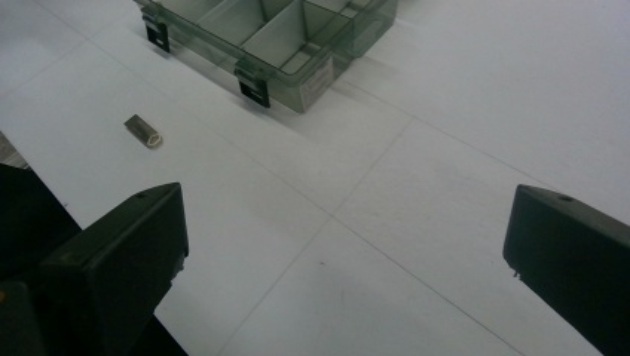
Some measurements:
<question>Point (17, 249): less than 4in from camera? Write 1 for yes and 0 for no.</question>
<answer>0</answer>
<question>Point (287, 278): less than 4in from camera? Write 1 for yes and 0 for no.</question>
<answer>0</answer>
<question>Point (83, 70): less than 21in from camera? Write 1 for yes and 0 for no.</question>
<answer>1</answer>
